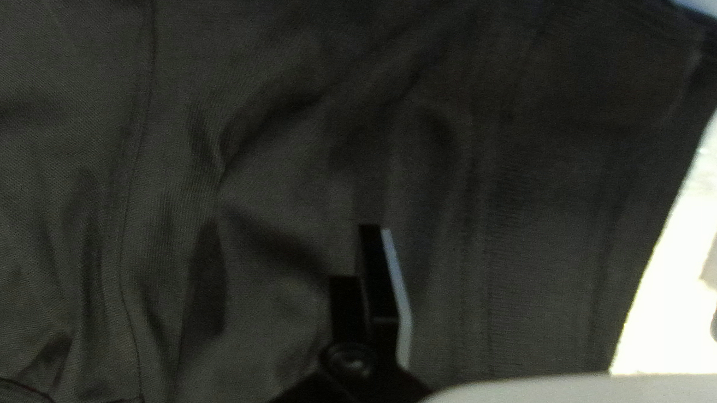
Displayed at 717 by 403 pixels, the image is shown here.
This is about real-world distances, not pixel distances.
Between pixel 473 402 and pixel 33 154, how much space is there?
19.3cm

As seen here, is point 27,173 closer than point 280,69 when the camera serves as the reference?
No

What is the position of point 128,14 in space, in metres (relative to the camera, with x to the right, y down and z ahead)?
(-0.070, -0.057, 0.179)

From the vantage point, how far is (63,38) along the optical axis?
18.8 cm

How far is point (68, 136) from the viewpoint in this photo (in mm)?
203

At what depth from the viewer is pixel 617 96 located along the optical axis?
14.6cm

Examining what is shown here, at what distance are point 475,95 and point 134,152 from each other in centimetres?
11.1

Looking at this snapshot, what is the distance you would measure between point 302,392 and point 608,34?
105 millimetres

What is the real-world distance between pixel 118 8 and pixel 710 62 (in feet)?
0.518

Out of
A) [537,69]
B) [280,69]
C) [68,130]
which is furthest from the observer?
[68,130]

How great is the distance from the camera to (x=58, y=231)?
217mm

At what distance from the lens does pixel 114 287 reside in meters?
0.213

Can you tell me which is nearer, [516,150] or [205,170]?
[516,150]

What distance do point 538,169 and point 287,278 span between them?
82mm

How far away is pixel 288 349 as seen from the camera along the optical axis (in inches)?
7.75

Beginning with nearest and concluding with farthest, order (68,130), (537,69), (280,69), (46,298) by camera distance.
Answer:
1. (537,69)
2. (280,69)
3. (68,130)
4. (46,298)

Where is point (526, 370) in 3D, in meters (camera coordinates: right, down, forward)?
(0.051, 0.052, 0.183)

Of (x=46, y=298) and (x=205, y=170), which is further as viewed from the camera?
(x=46, y=298)

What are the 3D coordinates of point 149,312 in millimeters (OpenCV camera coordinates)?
(-78, 41, 211)

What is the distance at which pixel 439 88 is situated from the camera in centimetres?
16.0

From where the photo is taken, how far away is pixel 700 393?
0.077m

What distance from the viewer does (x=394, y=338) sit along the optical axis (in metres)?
0.107

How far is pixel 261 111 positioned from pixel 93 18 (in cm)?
6.2
